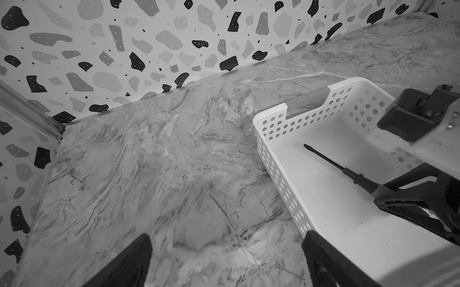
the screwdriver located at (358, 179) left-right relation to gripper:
Right.
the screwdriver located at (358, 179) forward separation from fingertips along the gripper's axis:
12.3 cm.
